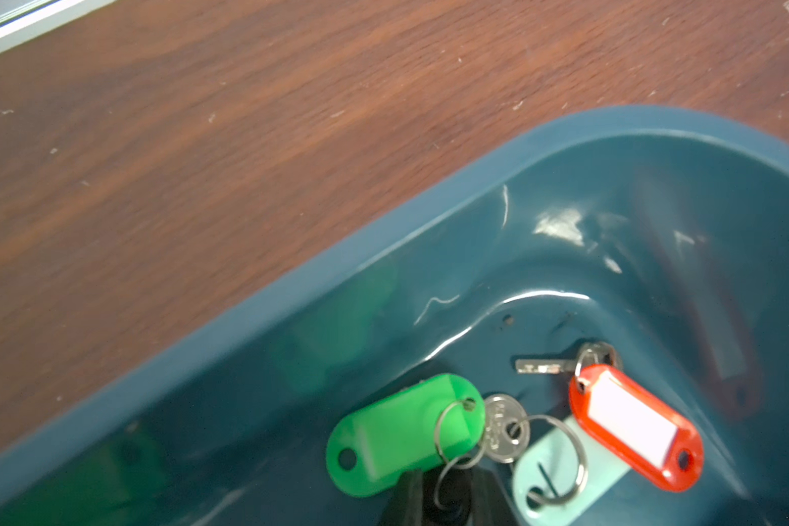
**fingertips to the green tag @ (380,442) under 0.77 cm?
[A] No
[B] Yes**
A

